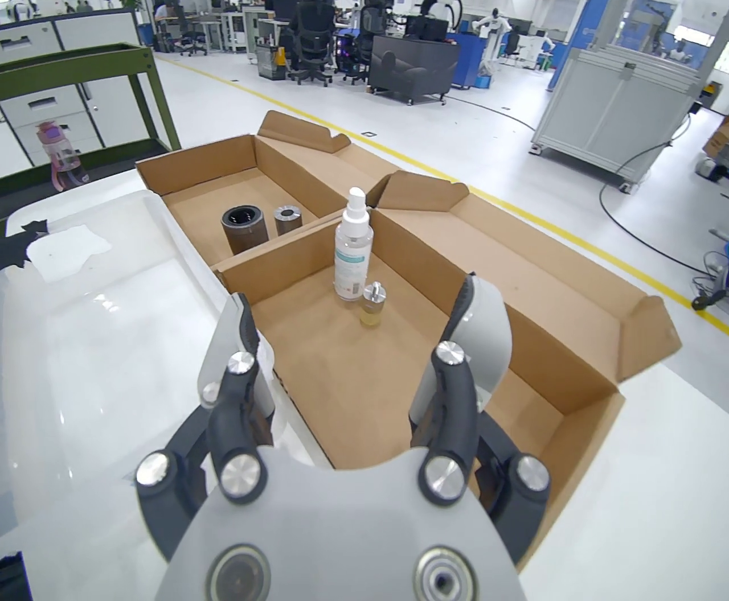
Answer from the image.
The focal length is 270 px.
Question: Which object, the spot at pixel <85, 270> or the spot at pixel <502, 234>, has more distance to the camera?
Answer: the spot at pixel <502, 234>

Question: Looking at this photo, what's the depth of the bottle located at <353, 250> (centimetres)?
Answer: about 28.5 centimetres

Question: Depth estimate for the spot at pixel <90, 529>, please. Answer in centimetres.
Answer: about 19.2 centimetres

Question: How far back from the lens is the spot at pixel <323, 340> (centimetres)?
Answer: about 31.0 centimetres

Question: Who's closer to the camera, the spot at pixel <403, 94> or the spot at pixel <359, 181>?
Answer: the spot at pixel <359, 181>

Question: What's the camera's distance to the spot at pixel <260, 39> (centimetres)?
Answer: about 359.8 centimetres

